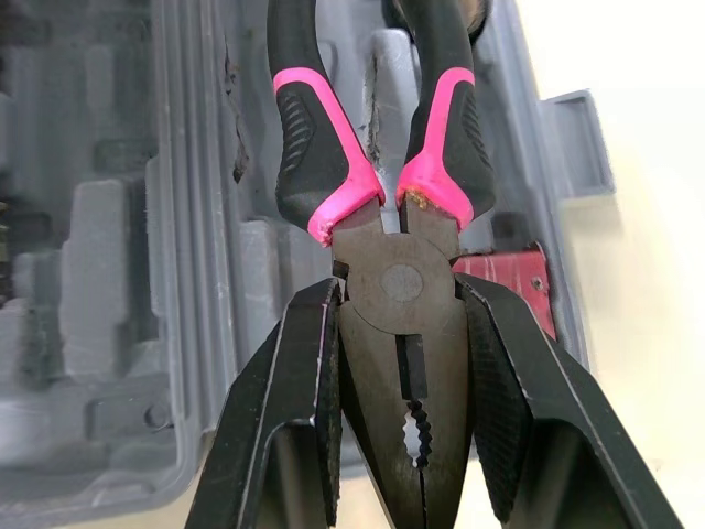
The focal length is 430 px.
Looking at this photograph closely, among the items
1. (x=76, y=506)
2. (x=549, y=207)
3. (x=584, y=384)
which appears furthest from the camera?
(x=549, y=207)

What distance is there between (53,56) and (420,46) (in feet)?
0.465

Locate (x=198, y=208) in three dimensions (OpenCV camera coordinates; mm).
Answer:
(-54, -21, 150)

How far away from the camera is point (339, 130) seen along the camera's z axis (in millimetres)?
94

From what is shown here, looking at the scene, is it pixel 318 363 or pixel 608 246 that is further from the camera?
pixel 608 246

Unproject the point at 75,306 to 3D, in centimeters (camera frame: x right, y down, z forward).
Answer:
(-9.4, 1.3, 14.4)

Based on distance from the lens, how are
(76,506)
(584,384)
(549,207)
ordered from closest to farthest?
(584,384) < (76,506) < (549,207)

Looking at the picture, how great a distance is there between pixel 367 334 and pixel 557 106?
0.137 m

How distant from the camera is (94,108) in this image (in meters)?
0.160

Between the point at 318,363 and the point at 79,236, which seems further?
the point at 79,236

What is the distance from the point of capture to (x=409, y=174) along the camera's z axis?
9.5 cm

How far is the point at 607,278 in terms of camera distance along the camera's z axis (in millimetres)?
184

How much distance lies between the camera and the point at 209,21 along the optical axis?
0.161 meters

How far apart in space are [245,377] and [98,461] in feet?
0.355

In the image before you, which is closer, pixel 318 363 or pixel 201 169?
pixel 318 363

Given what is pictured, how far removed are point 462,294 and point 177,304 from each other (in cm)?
9.9

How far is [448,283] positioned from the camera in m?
0.086

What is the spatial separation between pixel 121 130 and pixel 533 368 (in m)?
0.163

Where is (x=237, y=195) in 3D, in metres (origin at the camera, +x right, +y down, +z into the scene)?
(-0.041, -0.025, 0.151)

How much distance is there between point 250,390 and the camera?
6.2cm

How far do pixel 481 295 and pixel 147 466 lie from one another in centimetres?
11.9

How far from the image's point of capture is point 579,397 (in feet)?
0.193

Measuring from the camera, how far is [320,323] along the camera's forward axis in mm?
73
